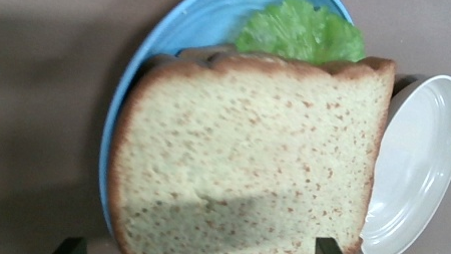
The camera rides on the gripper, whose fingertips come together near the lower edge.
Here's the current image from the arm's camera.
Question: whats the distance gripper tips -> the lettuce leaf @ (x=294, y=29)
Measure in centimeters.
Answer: 13

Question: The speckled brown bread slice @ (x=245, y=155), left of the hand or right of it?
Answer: right

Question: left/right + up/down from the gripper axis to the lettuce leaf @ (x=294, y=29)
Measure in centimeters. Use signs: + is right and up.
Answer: (5, 10)

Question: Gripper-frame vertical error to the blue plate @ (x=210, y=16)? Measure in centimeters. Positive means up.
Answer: 10

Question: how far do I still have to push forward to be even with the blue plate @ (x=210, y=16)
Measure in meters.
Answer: 0.05

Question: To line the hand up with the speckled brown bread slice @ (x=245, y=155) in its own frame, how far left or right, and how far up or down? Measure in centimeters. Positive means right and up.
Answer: (2, 3)

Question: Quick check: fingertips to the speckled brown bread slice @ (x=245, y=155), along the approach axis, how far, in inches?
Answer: 1

